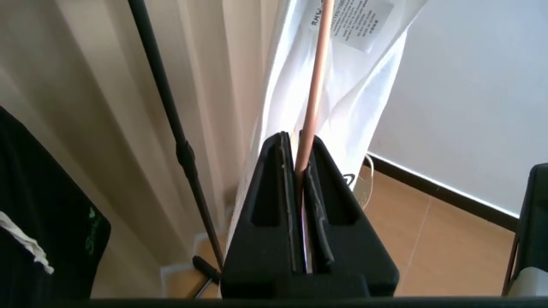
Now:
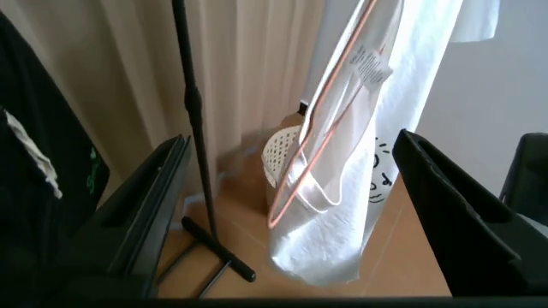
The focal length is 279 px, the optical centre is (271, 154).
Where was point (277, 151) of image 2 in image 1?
hidden
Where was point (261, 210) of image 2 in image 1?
hidden
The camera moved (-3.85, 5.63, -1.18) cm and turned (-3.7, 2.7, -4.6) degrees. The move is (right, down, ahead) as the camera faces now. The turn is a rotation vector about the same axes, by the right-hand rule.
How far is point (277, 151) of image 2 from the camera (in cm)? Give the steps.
In image 1: hidden, so can't triangulate
Depth by eye ≈ 124.9 cm
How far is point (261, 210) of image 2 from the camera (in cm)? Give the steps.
In image 1: hidden, so can't triangulate
Depth by eye ≈ 132.2 cm
